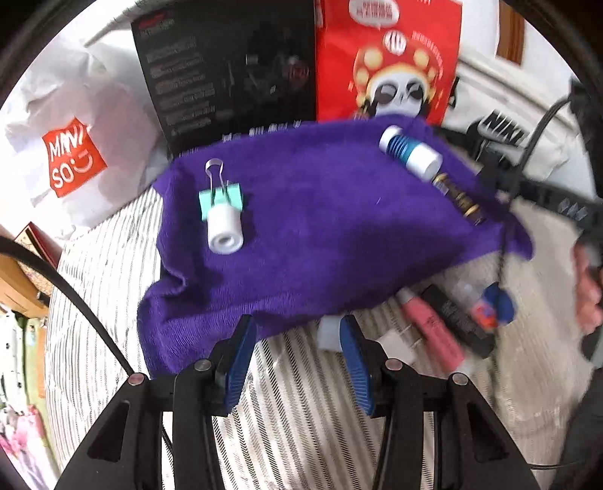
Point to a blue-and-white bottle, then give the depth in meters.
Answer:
[411, 152], 0.219 meters

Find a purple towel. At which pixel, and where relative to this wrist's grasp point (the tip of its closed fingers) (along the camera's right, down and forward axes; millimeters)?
(320,233), offset (20, -58, 65)

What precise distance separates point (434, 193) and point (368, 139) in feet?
0.364

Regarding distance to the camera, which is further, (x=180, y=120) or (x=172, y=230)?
(x=180, y=120)

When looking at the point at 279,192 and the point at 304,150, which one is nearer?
the point at 279,192

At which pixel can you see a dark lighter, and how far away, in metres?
(458,199), 0.205 metres

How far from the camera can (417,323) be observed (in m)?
0.147

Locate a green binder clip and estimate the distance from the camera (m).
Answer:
[221,198], 0.205 m

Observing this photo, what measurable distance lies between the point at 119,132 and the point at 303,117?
0.238m

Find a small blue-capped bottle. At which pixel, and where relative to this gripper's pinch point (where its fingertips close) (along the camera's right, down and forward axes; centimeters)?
(490,305), offset (14.6, -0.1, -0.3)

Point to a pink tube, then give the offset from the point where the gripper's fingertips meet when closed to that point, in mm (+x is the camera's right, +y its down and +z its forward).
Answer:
[433,332], offset (97, 15, 8)

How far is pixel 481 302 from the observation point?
13.6cm

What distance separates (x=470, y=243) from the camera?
0.152 meters

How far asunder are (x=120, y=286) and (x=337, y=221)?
0.225 meters

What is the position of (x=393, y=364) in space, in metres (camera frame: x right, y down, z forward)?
(0.035, 0.038, 0.074)

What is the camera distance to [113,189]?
208 millimetres

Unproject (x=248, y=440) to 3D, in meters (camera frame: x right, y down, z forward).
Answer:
(-0.032, 0.119, 0.117)

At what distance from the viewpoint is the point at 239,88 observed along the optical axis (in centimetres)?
21.7

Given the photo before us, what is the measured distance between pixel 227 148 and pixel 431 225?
23.4 cm

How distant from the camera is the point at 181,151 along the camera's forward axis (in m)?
0.262

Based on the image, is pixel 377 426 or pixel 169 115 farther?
pixel 169 115

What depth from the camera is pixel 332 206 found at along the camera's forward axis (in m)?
0.213

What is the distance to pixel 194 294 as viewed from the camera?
0.153 meters
